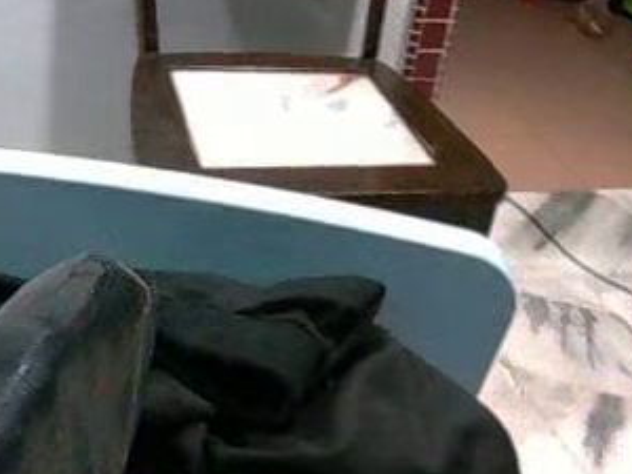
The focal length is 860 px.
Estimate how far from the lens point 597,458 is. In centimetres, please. It's 121.8 centimeters away.
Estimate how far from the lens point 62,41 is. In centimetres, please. It's 123.5 centimeters away.
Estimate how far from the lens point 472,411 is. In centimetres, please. It's 39.9 centimeters away.
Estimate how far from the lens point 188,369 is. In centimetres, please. It's 32.8 centimeters away.
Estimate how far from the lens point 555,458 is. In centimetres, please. It's 120.9 centimeters away.
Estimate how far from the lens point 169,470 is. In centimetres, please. It's 31.1 centimeters away.
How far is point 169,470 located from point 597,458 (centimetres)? Estimated: 104.7 centimeters.
